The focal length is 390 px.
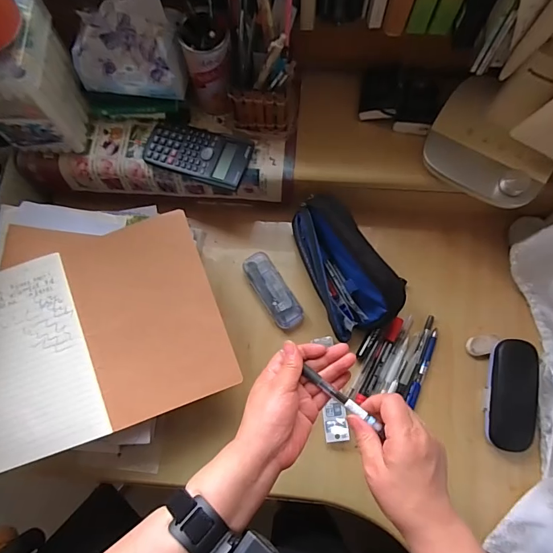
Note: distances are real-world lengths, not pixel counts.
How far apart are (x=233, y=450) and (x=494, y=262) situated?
523mm

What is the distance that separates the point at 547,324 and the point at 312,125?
465 millimetres

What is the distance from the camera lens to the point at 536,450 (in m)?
0.563

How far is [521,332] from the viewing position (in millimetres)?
599

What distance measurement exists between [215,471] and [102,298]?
29.4 centimetres

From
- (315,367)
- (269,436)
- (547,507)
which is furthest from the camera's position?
(547,507)

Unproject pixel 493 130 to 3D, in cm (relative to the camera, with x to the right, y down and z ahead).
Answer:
(29.5, -19.4, 57.1)

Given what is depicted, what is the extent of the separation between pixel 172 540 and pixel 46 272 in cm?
39.3

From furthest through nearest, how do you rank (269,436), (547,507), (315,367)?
1. (547,507)
2. (315,367)
3. (269,436)

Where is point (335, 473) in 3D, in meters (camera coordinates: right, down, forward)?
(0.087, 0.296, 0.561)

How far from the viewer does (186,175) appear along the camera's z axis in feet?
1.951

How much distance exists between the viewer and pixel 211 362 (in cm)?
53.2

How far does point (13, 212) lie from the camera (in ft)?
1.843

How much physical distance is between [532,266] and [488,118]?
0.713 feet

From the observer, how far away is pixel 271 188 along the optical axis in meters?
0.610

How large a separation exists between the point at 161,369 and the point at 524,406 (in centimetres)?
51.2

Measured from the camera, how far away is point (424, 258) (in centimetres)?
65.2

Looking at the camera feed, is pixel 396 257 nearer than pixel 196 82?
No

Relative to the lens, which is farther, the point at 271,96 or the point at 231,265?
the point at 231,265

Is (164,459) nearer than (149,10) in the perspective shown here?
No

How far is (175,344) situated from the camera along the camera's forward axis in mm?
530

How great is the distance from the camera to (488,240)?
653 mm

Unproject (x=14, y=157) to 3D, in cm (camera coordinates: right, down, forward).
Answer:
(-39.3, -17.4, 60.6)
